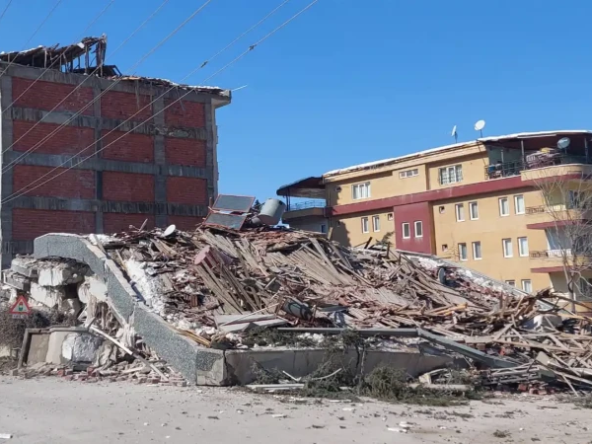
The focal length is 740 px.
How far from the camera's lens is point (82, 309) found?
74.9ft

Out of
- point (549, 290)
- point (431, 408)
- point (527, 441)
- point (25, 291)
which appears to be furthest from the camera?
point (25, 291)

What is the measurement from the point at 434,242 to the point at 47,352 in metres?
32.9

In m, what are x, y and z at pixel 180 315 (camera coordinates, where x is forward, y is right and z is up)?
(17.04, -2.67, -2.15)

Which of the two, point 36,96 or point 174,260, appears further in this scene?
point 36,96

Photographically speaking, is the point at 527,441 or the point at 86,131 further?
the point at 86,131

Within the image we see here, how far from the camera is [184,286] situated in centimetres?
1863

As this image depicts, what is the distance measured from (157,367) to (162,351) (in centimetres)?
36

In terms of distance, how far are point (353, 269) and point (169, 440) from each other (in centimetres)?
1315

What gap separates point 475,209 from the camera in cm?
4607

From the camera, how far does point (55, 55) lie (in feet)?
150

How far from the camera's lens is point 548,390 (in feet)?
49.1

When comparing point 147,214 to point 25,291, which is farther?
point 147,214

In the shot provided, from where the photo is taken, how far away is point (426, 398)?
13.5 metres

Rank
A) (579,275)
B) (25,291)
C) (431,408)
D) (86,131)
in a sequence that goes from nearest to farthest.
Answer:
(431,408)
(25,291)
(579,275)
(86,131)

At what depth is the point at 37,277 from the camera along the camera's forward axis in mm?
25434

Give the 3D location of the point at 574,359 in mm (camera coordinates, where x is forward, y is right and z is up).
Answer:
(15595, 5824, -2876)

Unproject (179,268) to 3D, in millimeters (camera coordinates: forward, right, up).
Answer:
(19784, -3124, -1252)

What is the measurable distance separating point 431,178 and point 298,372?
118ft

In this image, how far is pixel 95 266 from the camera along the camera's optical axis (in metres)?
20.5

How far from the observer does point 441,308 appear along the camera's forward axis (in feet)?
61.9

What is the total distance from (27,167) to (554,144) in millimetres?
31528

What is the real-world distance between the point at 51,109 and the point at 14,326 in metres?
23.5
